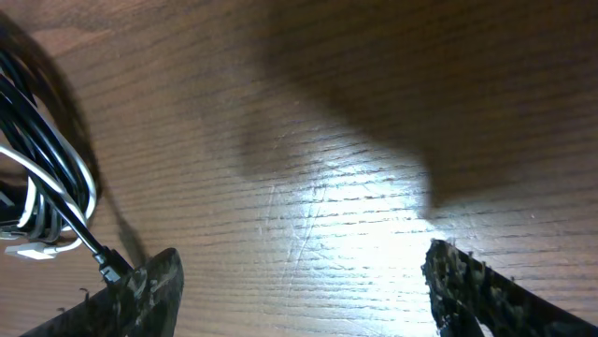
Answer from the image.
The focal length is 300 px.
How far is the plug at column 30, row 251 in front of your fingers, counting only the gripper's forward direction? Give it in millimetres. About 64mm along the axis.
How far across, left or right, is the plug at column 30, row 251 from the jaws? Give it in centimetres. Best guess: 15.4cm left.
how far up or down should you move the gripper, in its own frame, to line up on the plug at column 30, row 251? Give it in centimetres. You'd move 4.5cm down.
